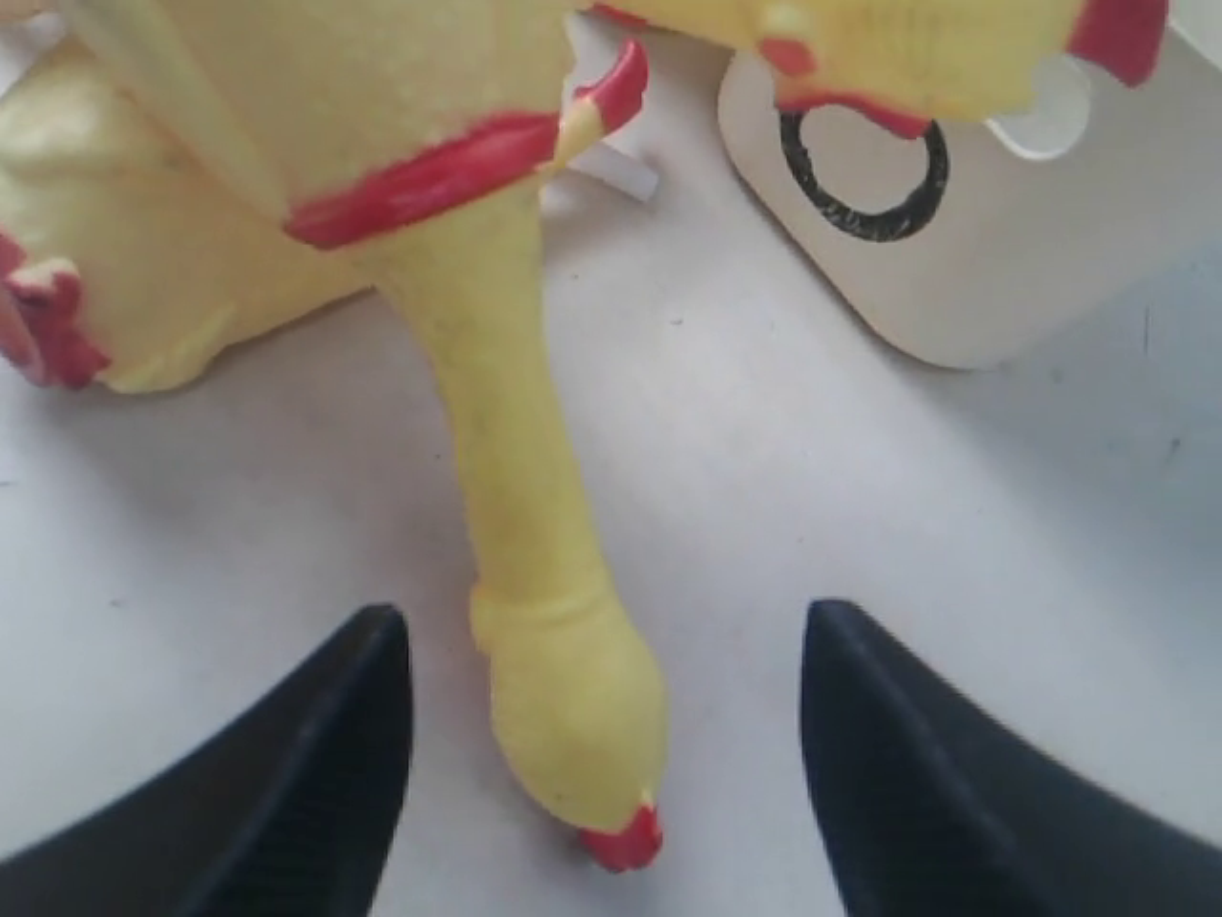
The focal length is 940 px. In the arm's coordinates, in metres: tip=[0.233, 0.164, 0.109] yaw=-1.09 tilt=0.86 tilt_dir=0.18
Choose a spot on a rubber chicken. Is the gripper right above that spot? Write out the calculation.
Rubber chicken: pixel (905, 62)
Going straight down, the gripper lands at: (420, 772)
Offset right in the image ≈ 0.058 m
Offset up in the image ≈ 0.120 m
Image right, in the arm's axes = (cos(yaw), sin(yaw)) = (cos(-1.09), sin(-1.09)) = (0.462, -0.887)
Image up, in the arm's axes = (-sin(yaw), cos(yaw)) = (0.887, 0.462)
Move = offset right × image right + offset up × image up = 0.058 × (0.462, -0.887) + 0.120 × (0.887, 0.462) = (0.133, 0.004) m
New position = tip + move = (0.233, 0.164) + (0.133, 0.004) = (0.366, 0.168) m
Distance to move = √(0.133² + 0.004²) = 0.133 m
Lined up (within 0.02 m)? 0.133 ≥ 0.02, so no
